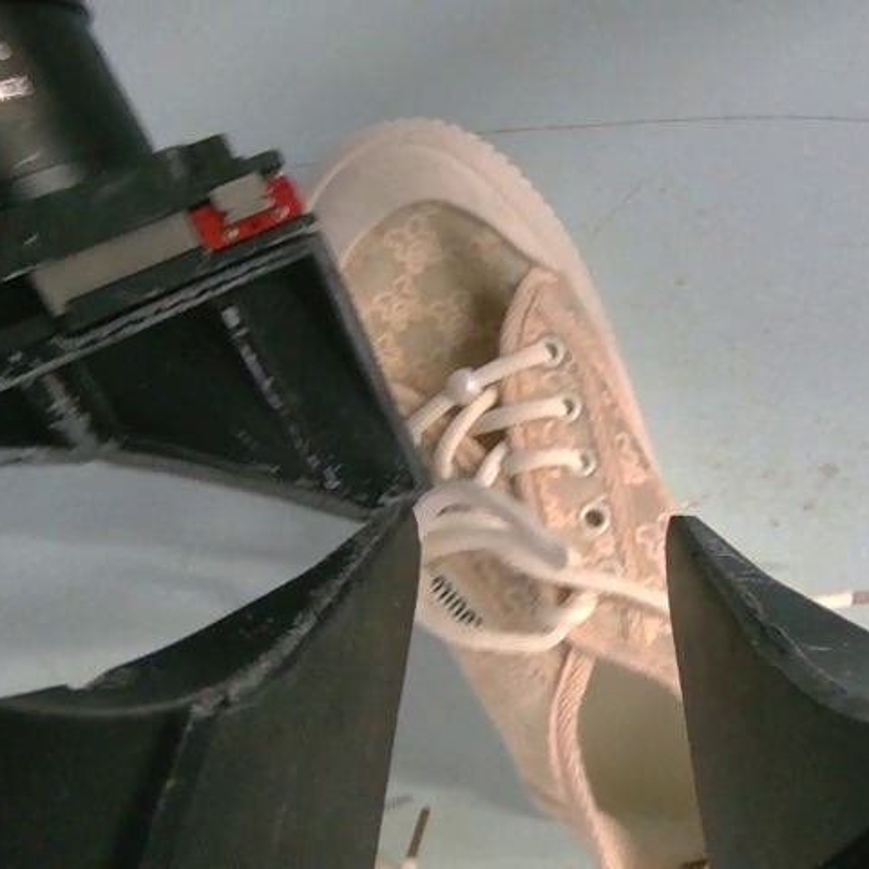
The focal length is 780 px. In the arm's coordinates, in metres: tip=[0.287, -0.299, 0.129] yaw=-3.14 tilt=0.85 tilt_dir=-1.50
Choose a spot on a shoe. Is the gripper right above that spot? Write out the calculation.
Shoe: at (545, 507)
Going straight down, the gripper lands at: (555, 496)
Error right in the picture ≈ -0.002 m
Error up in the picture ≈ -0.003 m
Picture right, in the arm's axes = (cos(yaw), sin(yaw)) = (cos(-3.14), sin(-3.14)) = (-1.000, -0.002)
Picture up, in the arm's axes = (-sin(yaw), cos(yaw)) = (0.002, -1.000)
Move = error right * picture right + error up * picture up = -0.002 * (-1.000, -0.002) + (-0.003) * (0.002, -1.000) = (0.002, 0.003) m
Target = tip + move = (0.287, -0.299) + (0.002, 0.003) = (0.289, -0.296) m
Distance to move = sqrt(0.002^2 + 0.003^2) = 0.004 m
Lined up (within 0.02 m)? 0.004 < 0.02, so yes
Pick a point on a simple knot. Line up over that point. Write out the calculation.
Simple knot: at (466, 388)
Going straight down, the gripper lands at: (555, 496)
Error right in the picture ≈ -0.024 m
Error up in the picture ≈ 0.029 m
Picture right, in the arm's axes = (cos(yaw), sin(yaw)) = (cos(-3.14), sin(-3.14)) = (-1.000, -0.002)
Picture up, in the arm's axes = (-sin(yaw), cos(yaw)) = (0.002, -1.000)
Move = error right * picture right + error up * picture up = -0.024 * (-1.000, -0.002) + 0.029 * (0.002, -1.000) = (0.024, -0.029) m
Target = tip + move = (0.287, -0.299) + (0.024, -0.029) = (0.311, -0.328) m
Distance to move = sqrt(0.024^2 + (-0.029)^2) = 0.038 m
Lined up already (within 0.02 m)? 0.038 >= 0.02, so no
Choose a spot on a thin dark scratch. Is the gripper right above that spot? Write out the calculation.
Thin dark scratch: at (705, 118)
Going straight down, the gripper lands at: (555, 496)
Error right in the picture ≈ 0.047 m
Error up in the picture ≈ 0.121 m
Picture right, in the arm's axes = (cos(yaw), sin(yaw)) = (cos(-3.14), sin(-3.14)) = (-1.000, -0.002)
Picture up, in the arm's axes = (-sin(yaw), cos(yaw)) = (0.002, -1.000)
Move = error right * picture right + error up * picture up = 0.047 * (-1.000, -0.002) + 0.121 * (0.002, -1.000) = (-0.047, -0.121) m
Target = tip + move = (0.287, -0.299) + (-0.047, -0.121) = (0.240, -0.420) m
Distance to move = sqrt((-0.047)^2 + (-0.121)^2) = 0.130 m
Lined up (within 0.02 m)? 0.130 >= 0.02, so no
